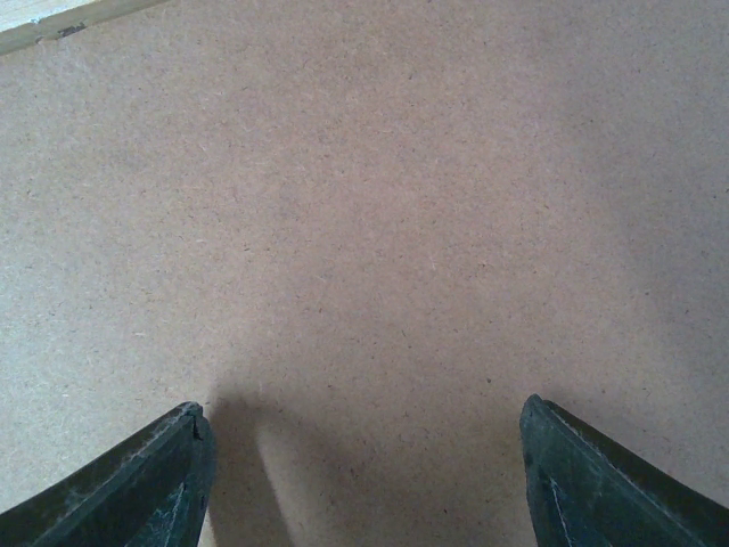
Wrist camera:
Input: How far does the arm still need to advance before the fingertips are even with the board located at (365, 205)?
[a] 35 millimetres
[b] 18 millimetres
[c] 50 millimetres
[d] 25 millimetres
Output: c
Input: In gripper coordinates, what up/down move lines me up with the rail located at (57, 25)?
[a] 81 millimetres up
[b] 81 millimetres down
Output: a
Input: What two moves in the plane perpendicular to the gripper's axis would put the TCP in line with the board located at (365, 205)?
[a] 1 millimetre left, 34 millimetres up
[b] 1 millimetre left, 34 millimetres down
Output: a
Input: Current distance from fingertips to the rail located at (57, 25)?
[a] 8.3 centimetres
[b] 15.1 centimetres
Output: b
